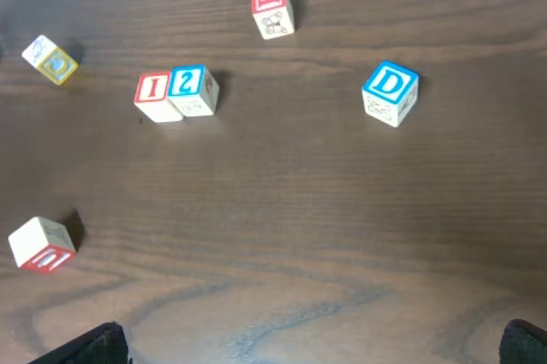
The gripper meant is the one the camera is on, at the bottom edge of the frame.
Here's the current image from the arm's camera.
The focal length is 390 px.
where's the plain cube seen at x=281, y=19 from the tool tip, lateral vertical and depth
Measure in centimeters.
Answer: 2.5 cm left; 8.5 cm up; 29.8 cm forward
How far ahead of the fingertips, along the approach axis, is the block seen at x=389, y=89 (centimeters)?
Answer: 21.1 cm
sideways move needed to align with the block seen at x=389, y=89 (centimeters)?
Answer: 5.6 cm right
Operator here: in the gripper camera, should I jog up or down to aim at the block seen at x=389, y=89?
Answer: Up
